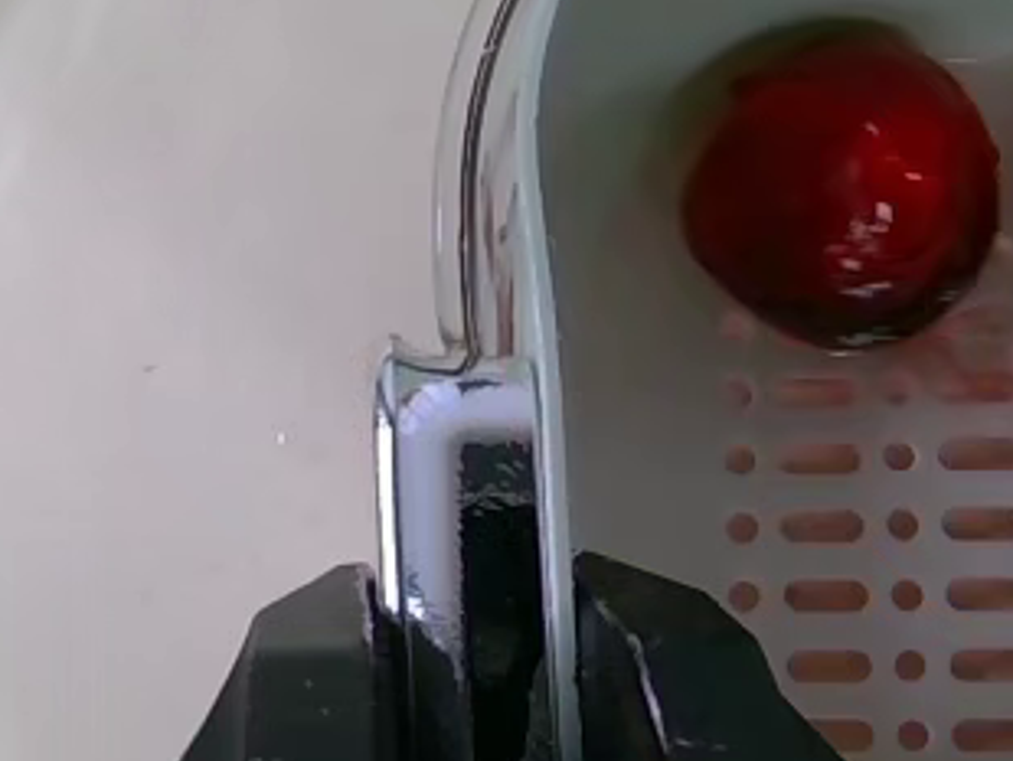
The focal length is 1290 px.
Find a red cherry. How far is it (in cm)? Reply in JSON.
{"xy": [841, 200], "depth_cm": 12.2}
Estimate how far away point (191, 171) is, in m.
0.177
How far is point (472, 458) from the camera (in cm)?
8.1
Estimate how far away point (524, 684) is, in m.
0.080
